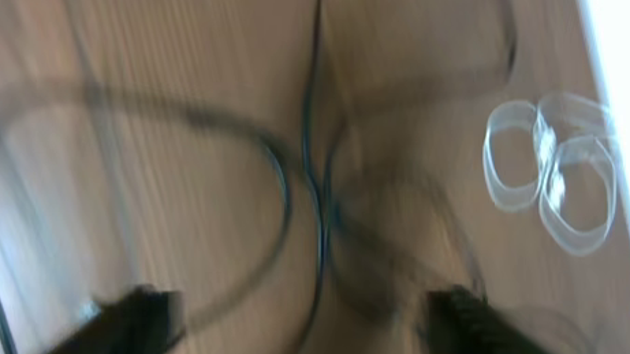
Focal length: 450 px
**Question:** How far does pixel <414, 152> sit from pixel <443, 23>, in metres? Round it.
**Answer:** Roughly 0.13 metres in a straight line.

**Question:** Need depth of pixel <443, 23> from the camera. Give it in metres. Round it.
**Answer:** Around 0.43 metres.

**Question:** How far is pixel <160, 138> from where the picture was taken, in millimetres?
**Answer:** Roughly 316 millimetres from the viewpoint.

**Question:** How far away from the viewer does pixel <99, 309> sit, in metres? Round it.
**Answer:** Looks like 0.30 metres.

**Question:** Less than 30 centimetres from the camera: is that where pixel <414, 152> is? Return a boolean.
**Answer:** false

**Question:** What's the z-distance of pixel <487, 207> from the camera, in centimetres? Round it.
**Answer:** Around 45 centimetres.

